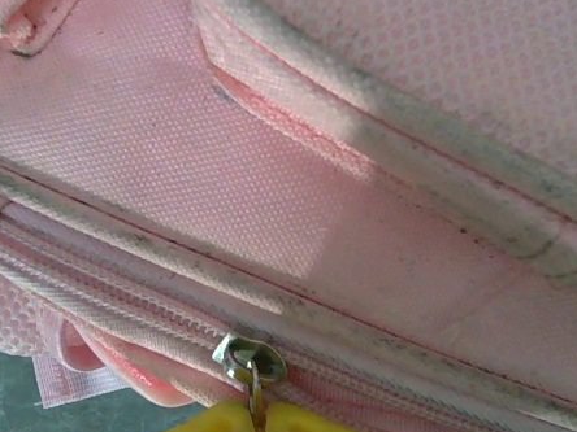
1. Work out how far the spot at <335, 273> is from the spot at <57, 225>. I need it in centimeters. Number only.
4.8
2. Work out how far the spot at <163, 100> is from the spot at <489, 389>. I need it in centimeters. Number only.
7.2
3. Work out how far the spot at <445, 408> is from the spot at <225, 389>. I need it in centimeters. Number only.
3.8
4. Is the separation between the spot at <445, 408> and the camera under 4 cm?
No
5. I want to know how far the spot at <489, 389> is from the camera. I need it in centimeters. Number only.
8.1
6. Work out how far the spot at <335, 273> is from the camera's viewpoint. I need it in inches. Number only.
3.3
